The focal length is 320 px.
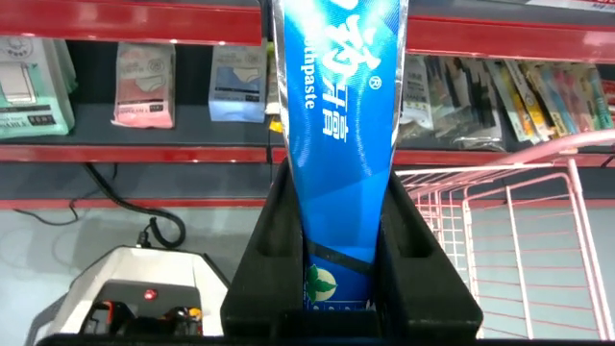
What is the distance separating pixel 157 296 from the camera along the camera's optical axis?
2.842 feet

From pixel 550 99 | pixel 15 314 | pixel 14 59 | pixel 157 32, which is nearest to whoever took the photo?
pixel 157 32

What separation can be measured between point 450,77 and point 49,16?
0.716m

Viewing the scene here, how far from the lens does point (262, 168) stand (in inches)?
41.98

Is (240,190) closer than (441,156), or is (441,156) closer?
(441,156)

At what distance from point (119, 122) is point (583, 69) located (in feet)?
3.661

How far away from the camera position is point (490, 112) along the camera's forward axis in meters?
0.719

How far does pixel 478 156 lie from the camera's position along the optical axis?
2.426 feet

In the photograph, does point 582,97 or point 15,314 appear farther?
point 15,314

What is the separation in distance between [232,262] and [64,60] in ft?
2.558

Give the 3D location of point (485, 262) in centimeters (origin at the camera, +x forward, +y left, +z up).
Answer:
(119.9, -68.1, -33.6)

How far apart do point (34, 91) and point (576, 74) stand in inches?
48.21

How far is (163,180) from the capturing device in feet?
3.387

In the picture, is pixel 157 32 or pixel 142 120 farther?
pixel 142 120

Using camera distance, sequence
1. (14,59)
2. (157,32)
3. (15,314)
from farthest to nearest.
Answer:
(15,314), (14,59), (157,32)

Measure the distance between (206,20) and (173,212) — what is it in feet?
3.102

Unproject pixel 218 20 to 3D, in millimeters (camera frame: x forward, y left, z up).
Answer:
(301, 87, 150)

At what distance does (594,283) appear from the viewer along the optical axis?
0.421 meters

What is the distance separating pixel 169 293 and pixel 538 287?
1.318m

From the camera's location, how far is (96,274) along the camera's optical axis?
85.4cm

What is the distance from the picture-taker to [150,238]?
43.18 inches

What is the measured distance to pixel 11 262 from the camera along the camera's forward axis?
1046 mm

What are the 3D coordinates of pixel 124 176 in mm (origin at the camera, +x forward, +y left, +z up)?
(1022, 605, -3)
